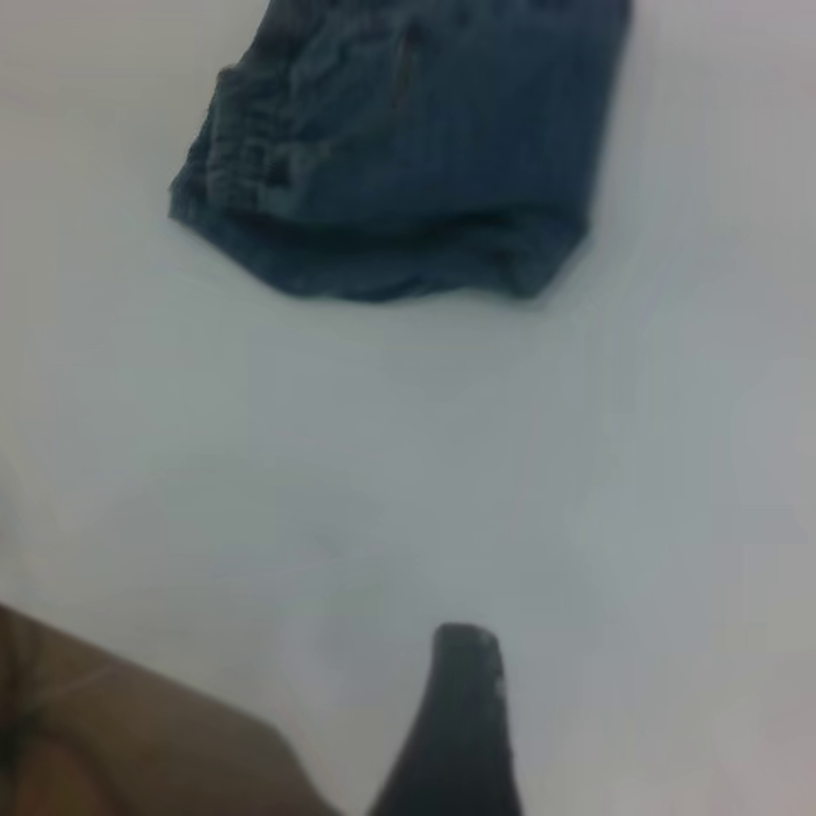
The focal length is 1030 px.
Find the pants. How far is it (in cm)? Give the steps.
Pixel: (400, 152)
Opposite edges: (189, 151), (599, 151)
Size in the image = 599 - 189 = 410 px
Actual size ≈ 25.9 cm
Distance = focal length · actual size / size in the image = 1030 · 25.9 / 410 = 65.1 cm
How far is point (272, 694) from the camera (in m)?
0.560
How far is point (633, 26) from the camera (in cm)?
62.5
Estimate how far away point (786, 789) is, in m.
0.481
